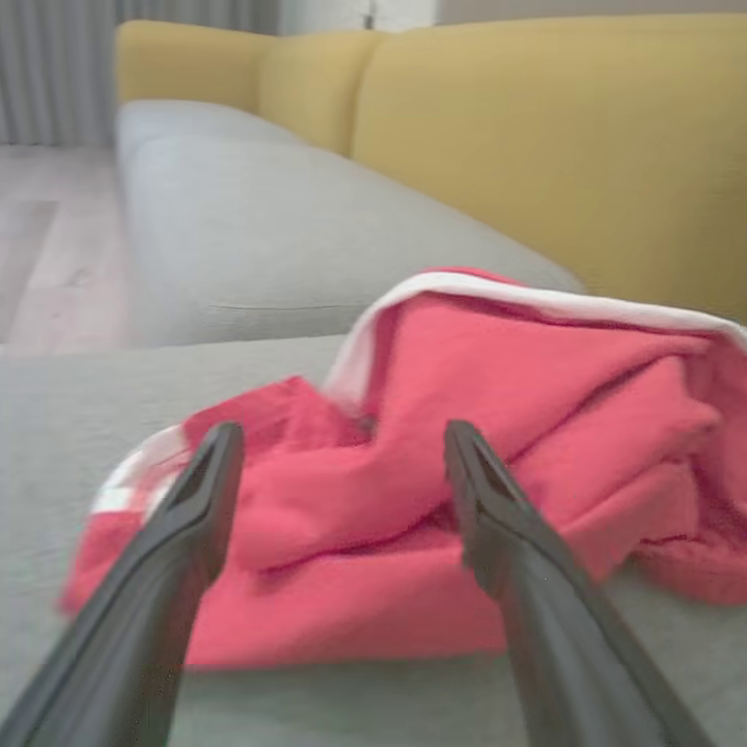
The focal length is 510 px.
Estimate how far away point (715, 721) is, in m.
0.15
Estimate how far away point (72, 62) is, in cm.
278.4
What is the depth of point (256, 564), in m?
0.15
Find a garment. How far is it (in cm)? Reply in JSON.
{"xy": [625, 395], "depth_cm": 15.2}
